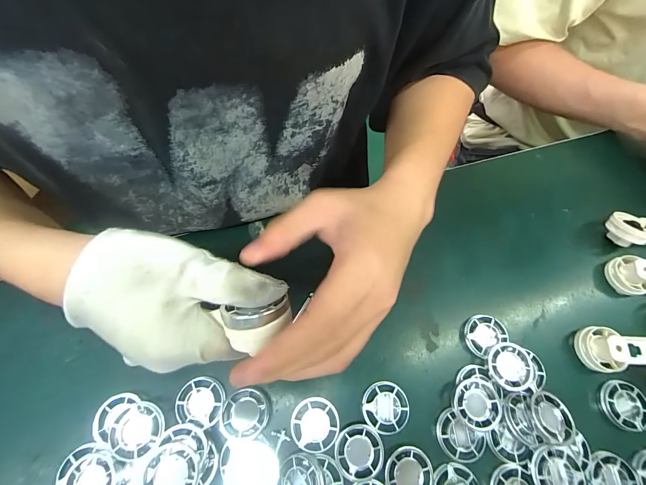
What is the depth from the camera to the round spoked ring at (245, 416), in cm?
25.0
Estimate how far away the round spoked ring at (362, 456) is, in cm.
24.5
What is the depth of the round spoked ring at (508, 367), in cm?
27.1
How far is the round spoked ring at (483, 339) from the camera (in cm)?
28.8
